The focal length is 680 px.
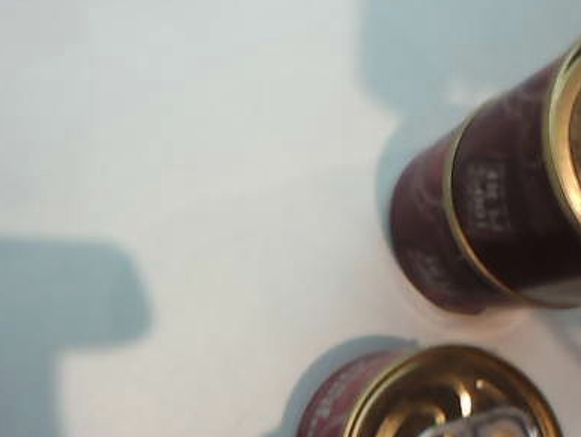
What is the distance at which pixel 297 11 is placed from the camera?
200mm

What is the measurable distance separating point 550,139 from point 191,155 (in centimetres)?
9.3

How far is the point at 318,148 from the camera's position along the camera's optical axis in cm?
19.1

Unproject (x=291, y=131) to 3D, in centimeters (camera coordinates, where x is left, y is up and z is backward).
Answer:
(0.0, 2.4, -19.0)

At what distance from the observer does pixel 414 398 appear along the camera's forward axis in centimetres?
14.4

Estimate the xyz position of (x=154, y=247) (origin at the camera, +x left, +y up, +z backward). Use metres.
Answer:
(0.034, -0.007, -0.173)

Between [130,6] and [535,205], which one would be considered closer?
[535,205]

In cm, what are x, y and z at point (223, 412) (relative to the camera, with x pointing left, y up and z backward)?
(1.7, -4.8, -16.7)

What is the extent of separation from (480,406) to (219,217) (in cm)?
8.0

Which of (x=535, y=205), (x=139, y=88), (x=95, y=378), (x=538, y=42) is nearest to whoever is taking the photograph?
(x=535, y=205)

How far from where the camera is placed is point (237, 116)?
0.187 meters

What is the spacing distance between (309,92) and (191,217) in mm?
50

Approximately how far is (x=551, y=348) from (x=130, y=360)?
0.390 feet

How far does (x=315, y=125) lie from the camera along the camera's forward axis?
19.2cm

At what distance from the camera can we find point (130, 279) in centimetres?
16.9

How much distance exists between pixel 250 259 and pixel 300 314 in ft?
0.063

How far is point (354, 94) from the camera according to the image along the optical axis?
19.8cm

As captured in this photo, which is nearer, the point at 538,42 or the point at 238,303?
the point at 238,303

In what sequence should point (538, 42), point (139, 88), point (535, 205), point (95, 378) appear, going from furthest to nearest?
point (538, 42)
point (139, 88)
point (95, 378)
point (535, 205)

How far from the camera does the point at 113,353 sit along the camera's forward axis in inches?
6.46

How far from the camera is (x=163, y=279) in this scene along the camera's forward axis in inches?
6.75

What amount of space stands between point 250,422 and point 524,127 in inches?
3.75
